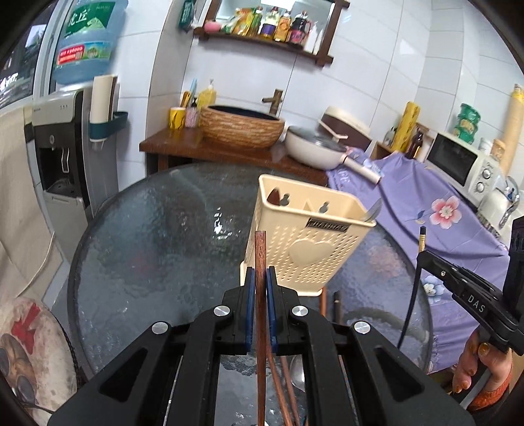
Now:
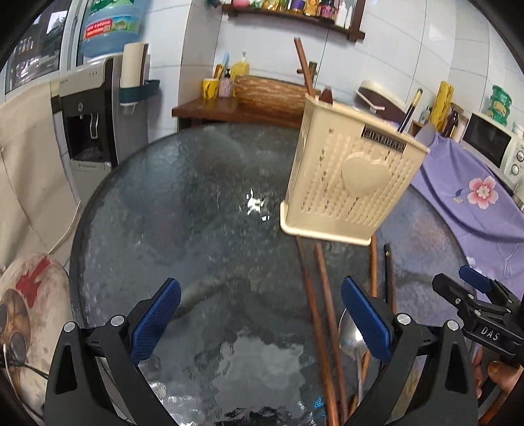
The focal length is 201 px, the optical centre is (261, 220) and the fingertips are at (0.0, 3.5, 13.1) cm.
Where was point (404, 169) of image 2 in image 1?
[348, 243]
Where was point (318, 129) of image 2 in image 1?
[267, 224]
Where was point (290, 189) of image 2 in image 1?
[247, 257]
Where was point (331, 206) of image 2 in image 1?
[282, 273]
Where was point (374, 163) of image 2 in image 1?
[318, 242]
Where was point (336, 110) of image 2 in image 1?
[282, 210]
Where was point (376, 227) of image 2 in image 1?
[325, 282]
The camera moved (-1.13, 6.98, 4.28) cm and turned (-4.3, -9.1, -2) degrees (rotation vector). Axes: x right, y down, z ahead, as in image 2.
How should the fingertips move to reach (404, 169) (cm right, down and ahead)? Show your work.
Match in image 1: (348, 243)
Lens distortion: too large to triangulate
Depth ≈ 17.0 cm
Right of the camera ≈ 15.2 cm
Down from the camera ≈ -5.4 cm
From the fingertips = (right, down, depth) - fingertips = (15.2, -5.4, 17.0) - (0.0, 3.5, 13.1) = (15.2, -8.9, 3.9) cm
Between the fingers? no
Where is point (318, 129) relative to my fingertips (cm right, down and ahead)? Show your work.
Match in image 1: (267, 224)
Lens distortion: too large to triangulate
Depth ≈ 15.9 cm
Right of the camera ≈ 4.9 cm
Down from the camera ≈ -7.9 cm
From the fingertips = (right, down, depth) - fingertips = (4.9, -7.9, 15.9) - (0.0, 3.5, 13.1) = (4.9, -11.4, 2.8) cm
Between the fingers? no
